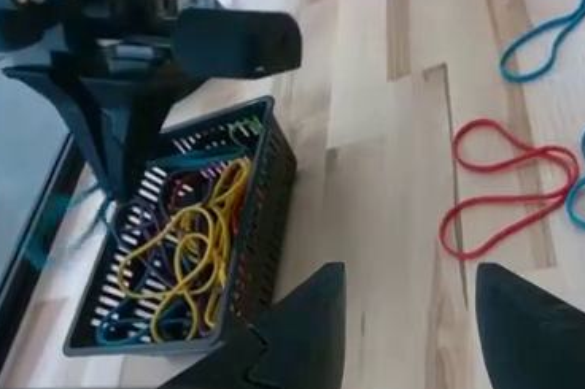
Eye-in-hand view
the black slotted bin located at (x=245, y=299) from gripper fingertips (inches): 6.9
